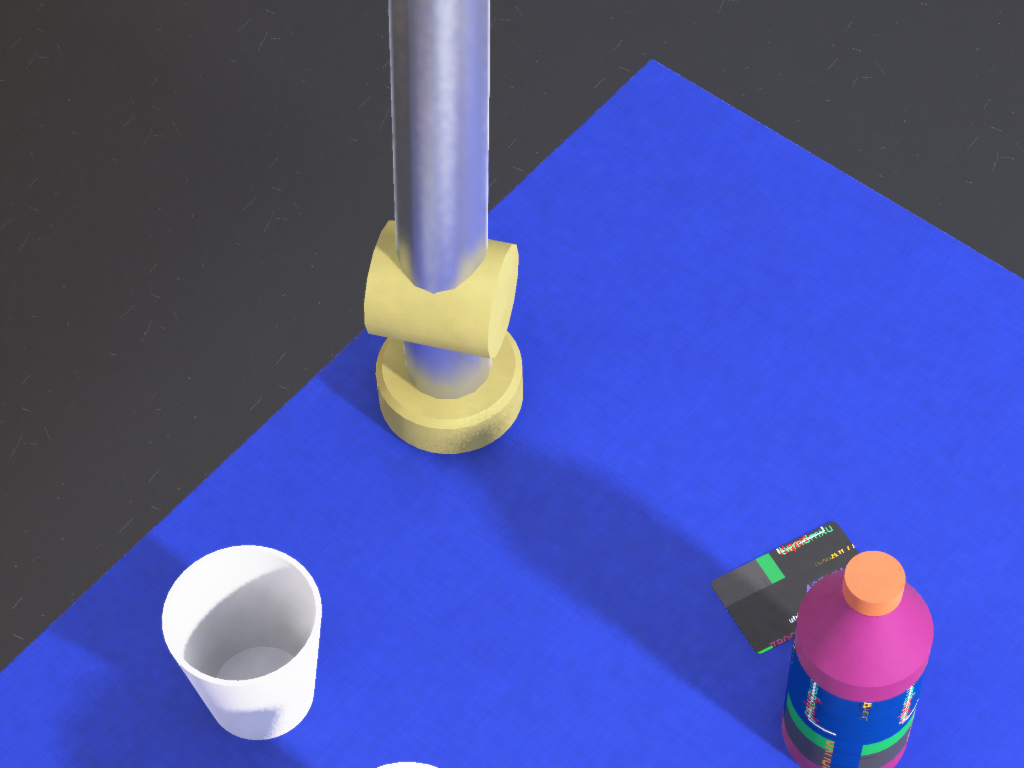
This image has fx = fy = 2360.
the card at (781, 584) ↔ the cup at (247, 637) distance: 31 cm
the bottle at (856, 666) distance from lens: 119 cm
lens-to-spot at pixel (882, 749) distance: 126 cm
the cup at (247, 637) camera depth: 133 cm
Euclidean the spot at pixel (401, 253)–the bottle at (856, 666): 34 cm
